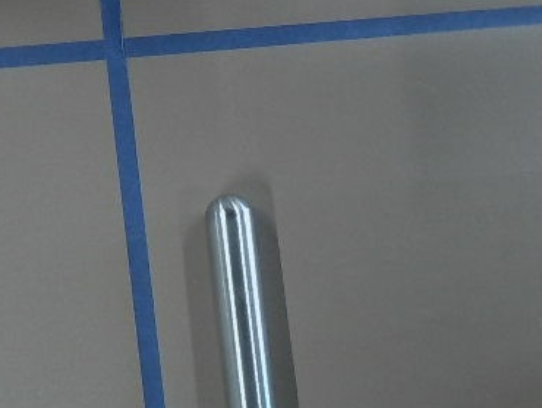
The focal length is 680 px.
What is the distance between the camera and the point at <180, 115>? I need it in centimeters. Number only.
34.0
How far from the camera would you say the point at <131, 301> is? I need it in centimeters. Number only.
33.2
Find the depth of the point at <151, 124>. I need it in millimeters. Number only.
338
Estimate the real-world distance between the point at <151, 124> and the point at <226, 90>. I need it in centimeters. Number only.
4.1
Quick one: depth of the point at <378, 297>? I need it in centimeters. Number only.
34.5
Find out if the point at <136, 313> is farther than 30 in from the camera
No
